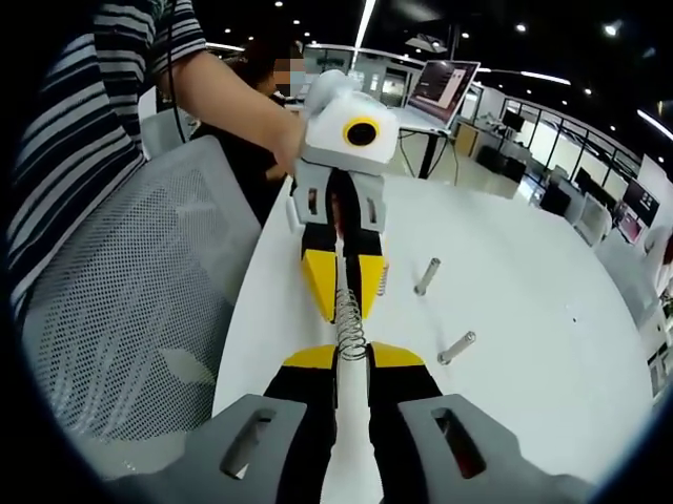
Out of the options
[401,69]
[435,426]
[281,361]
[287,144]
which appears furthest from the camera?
[401,69]

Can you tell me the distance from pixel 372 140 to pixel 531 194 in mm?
5197

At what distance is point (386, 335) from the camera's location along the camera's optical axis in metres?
0.230

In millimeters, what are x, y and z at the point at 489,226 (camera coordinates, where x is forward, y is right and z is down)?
(454, 344, -54)

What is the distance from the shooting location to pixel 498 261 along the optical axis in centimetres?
35.6

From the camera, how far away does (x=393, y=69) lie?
3.791 meters

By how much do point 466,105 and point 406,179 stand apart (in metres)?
5.560

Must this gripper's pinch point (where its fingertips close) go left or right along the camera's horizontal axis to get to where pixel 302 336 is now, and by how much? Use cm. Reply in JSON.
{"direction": "left", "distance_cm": 4.9}

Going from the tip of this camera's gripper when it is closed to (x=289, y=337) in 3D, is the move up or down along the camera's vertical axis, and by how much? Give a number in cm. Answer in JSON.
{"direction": "down", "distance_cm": 3.1}

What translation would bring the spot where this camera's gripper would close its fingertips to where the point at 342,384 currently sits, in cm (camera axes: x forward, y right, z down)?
(5.7, -0.7, 6.7)

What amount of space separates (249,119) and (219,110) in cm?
4.7

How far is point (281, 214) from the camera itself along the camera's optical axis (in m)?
0.377

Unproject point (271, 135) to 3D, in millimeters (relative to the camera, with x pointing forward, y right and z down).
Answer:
(223, -85, -130)

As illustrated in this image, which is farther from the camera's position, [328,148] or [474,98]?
[474,98]

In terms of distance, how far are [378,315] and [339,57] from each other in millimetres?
5697

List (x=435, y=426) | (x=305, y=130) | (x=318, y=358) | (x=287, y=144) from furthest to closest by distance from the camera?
(x=287, y=144), (x=305, y=130), (x=318, y=358), (x=435, y=426)

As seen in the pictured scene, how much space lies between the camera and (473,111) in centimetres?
407.0

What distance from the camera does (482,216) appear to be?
486 millimetres

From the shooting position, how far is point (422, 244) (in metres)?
0.363

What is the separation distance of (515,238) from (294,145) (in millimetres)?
532

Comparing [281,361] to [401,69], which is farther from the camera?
[401,69]

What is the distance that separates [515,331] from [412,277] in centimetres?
18.5

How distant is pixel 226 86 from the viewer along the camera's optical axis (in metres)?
0.191

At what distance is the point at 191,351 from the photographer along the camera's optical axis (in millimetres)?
176

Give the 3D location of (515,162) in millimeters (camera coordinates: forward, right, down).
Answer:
(3572, 3733, -1905)

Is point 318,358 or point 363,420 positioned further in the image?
point 363,420

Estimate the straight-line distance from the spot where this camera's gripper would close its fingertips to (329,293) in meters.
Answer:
0.040
